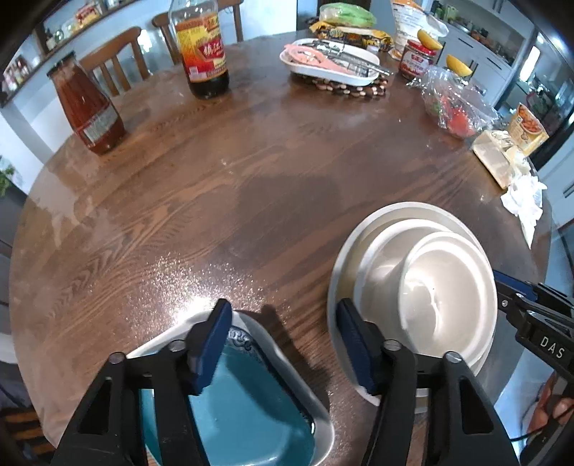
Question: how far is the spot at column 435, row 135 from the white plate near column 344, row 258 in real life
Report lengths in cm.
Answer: Somewhere around 29.0 cm.

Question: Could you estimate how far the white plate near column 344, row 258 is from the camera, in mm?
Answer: About 119 mm.

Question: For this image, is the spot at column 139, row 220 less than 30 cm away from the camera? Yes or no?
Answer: Yes.

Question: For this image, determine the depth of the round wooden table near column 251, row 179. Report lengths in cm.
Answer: Roughly 21.0 cm from the viewpoint.

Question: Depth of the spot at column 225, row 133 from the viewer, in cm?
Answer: I'd estimate 23.5 cm.

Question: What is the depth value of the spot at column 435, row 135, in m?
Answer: I'd estimate 0.247 m.

